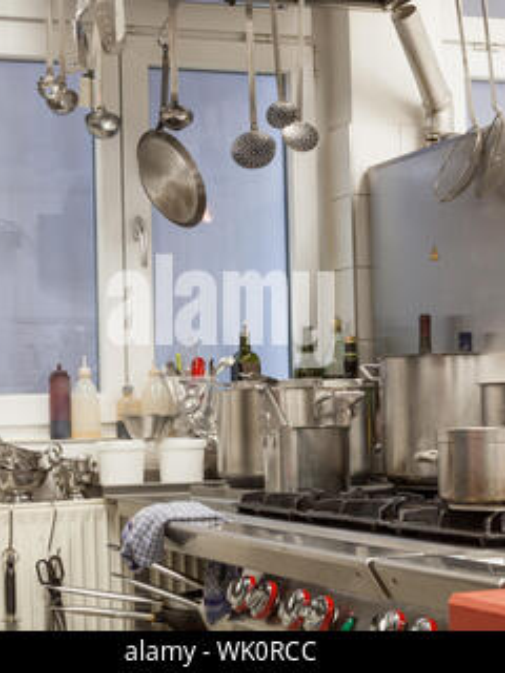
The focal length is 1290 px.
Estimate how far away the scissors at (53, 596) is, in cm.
299.9
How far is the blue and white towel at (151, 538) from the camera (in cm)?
248.6
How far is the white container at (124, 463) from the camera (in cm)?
320.9
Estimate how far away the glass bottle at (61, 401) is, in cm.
338.5
